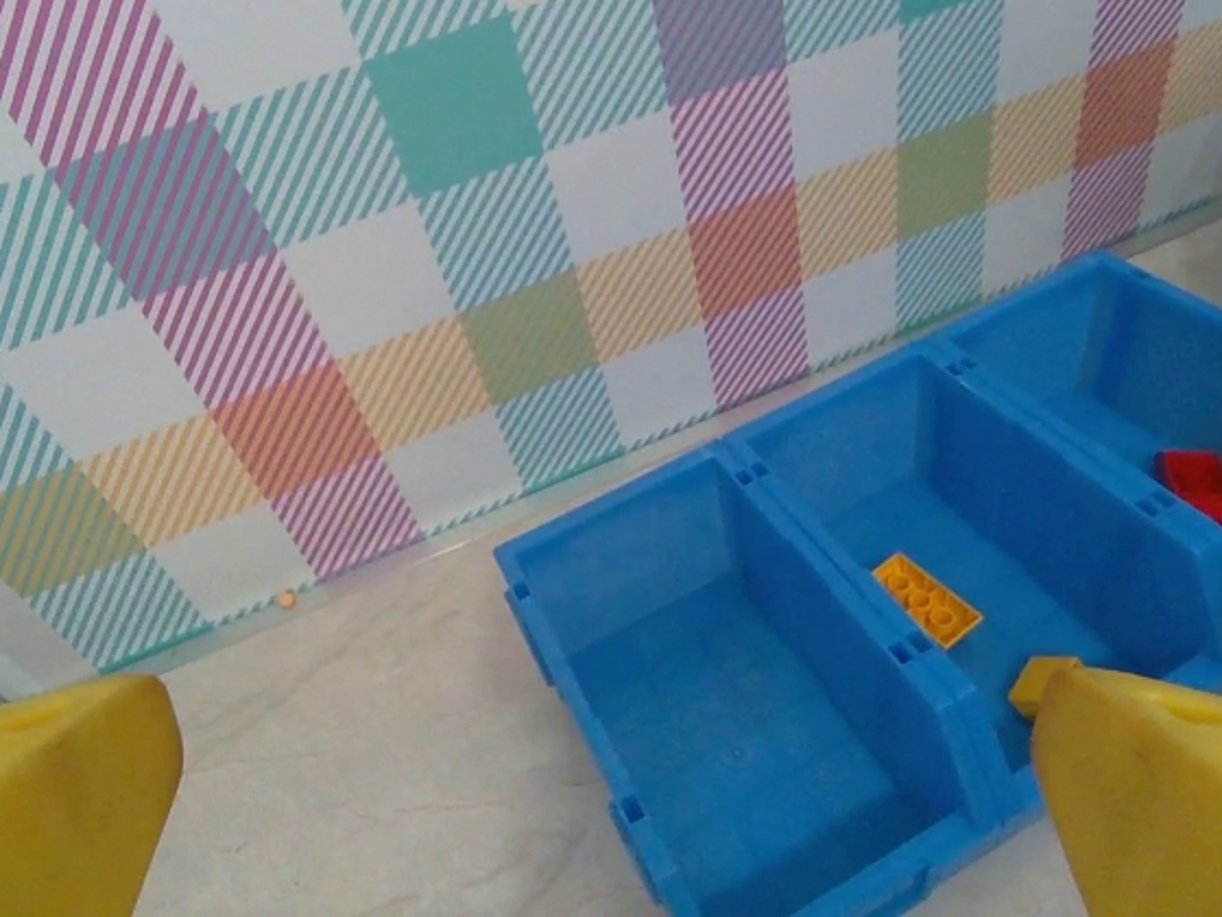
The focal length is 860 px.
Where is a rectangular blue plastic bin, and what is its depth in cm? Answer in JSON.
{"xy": [780, 747], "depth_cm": 48.3}
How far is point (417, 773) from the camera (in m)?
0.518
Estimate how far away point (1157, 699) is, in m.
0.080
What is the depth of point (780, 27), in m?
0.549
